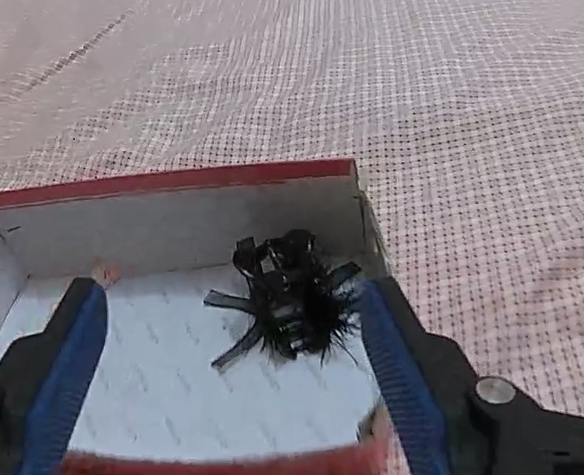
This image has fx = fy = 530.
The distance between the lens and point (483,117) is 397 mm.
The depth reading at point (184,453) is 267 mm.
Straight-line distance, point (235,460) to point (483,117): 315 mm.
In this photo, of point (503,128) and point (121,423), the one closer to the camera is point (121,423).
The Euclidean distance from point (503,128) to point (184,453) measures 318 mm.
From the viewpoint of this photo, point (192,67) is 558 mm away.
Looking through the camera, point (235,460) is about 213 mm away.
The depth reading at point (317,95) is 473 mm.
